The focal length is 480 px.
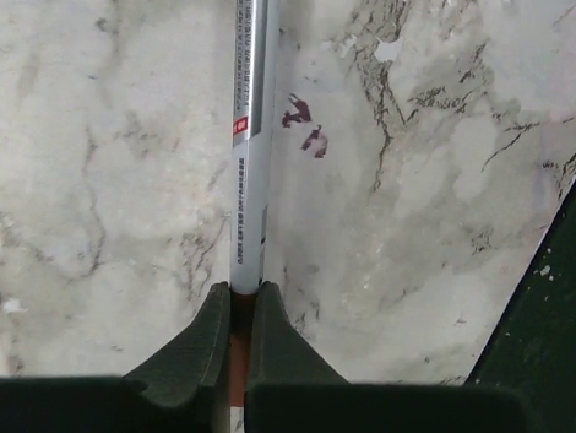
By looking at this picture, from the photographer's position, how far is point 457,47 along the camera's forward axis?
15.0 centimetres

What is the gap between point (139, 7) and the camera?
0.493ft

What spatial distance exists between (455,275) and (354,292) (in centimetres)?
3.6

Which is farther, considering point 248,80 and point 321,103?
point 321,103

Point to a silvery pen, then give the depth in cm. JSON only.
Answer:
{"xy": [251, 118], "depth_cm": 12.2}

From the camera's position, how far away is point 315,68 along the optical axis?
153mm

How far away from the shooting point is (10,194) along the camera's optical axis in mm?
169

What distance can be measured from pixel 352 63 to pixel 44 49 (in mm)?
100

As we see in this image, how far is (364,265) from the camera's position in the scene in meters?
0.171

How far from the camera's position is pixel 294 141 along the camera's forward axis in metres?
0.160

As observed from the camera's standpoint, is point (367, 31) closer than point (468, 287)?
Yes

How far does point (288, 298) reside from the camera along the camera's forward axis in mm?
176

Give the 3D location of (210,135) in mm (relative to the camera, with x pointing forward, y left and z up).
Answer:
(161, 26, 27)

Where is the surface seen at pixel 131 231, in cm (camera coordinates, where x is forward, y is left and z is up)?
(17.1, 5.6, -0.5)

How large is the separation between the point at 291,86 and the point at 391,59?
0.032 m

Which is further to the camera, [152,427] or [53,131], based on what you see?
[53,131]

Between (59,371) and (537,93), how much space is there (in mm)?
202

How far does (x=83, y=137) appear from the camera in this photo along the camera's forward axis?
0.533 ft
